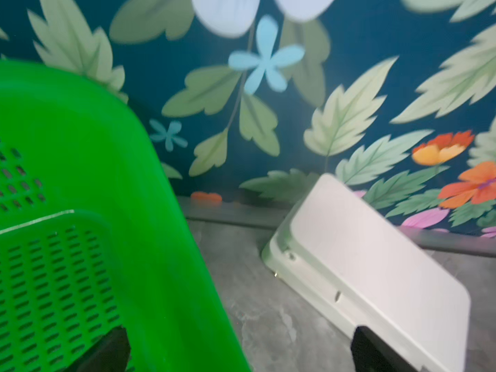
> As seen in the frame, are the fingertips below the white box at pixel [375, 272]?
yes
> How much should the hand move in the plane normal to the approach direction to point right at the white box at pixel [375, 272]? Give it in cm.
right by 9.2 and down by 2.4
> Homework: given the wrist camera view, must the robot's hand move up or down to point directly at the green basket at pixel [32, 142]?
up
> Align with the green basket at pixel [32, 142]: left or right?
left
